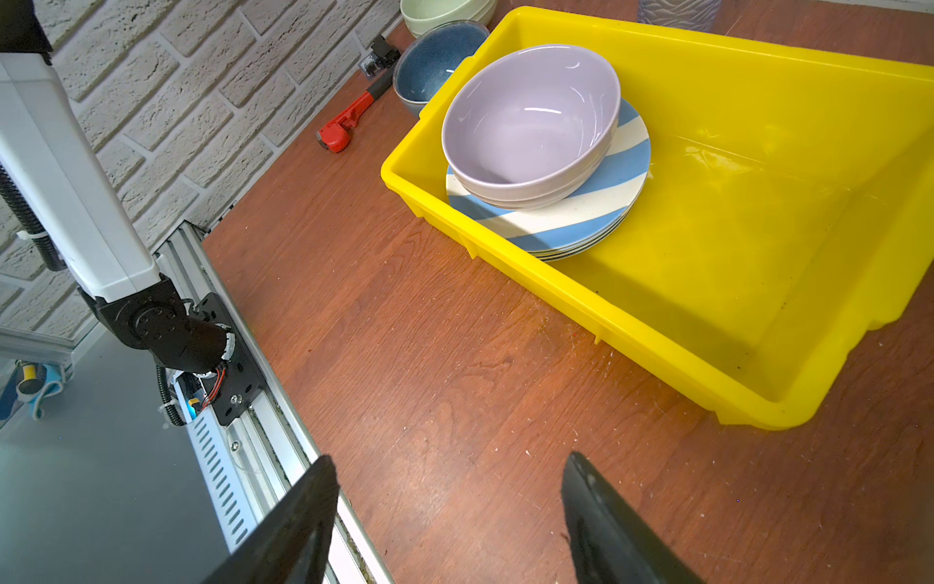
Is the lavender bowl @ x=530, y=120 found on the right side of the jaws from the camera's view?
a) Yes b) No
a) Yes

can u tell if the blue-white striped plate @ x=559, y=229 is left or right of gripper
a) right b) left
a) right

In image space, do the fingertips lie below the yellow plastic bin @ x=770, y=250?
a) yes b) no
a) yes

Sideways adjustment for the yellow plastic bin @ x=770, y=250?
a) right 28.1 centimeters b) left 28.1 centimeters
a) right 28.1 centimeters

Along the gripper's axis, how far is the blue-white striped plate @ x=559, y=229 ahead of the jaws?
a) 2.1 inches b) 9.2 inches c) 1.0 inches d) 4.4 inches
b) 9.2 inches

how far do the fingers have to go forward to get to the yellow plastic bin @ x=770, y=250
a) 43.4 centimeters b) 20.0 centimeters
b) 20.0 centimeters

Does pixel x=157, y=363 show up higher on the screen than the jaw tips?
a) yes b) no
a) yes

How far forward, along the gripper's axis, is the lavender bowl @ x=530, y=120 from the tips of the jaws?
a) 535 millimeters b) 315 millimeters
b) 315 millimeters

